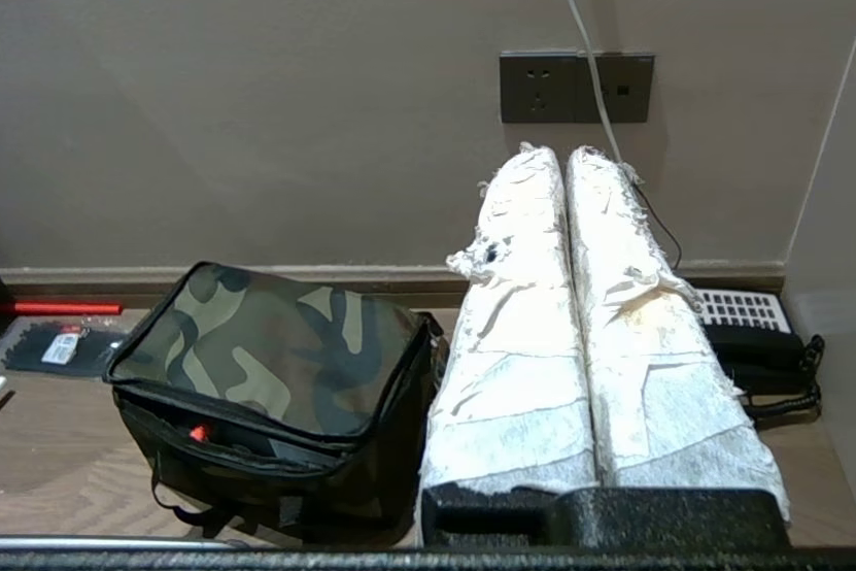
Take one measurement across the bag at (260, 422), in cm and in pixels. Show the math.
True size ≈ 26.5 cm
Edge pixels: (240, 515), (293, 280)
Apparent size = √((293 - 240)² + (515 - 280)²) = 241 px
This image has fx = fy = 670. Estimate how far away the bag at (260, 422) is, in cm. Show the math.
Depth = focal length · true size / apparent size = 670 · 26.5 / 241 = 73.7 cm
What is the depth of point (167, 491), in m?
0.795
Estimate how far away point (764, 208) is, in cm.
90.1
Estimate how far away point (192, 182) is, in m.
0.886
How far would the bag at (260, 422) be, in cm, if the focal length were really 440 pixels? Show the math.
Depth = focal length · true size / apparent size = 440 · 26.5 / 241 = 48.4 cm
